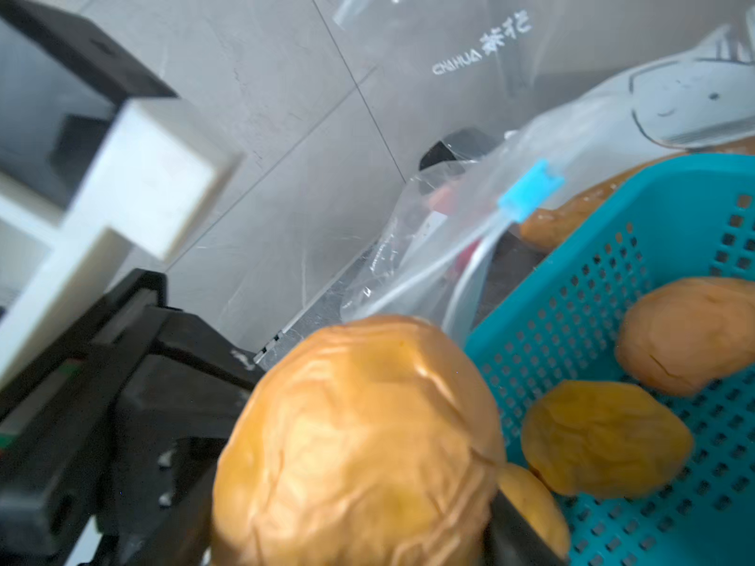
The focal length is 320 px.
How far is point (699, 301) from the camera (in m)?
0.201
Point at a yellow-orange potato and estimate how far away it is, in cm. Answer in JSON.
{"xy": [363, 456], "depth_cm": 6.2}
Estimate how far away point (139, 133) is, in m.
0.065
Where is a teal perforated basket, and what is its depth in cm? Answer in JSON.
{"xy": [706, 215], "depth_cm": 20.4}
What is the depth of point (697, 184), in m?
0.198
